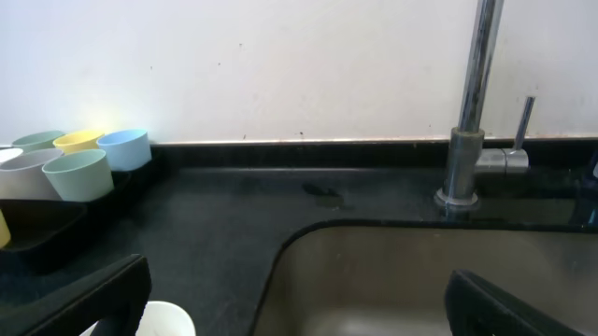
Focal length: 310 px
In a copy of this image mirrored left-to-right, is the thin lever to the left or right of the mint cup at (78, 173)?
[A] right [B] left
B
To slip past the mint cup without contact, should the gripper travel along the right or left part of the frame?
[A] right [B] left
A
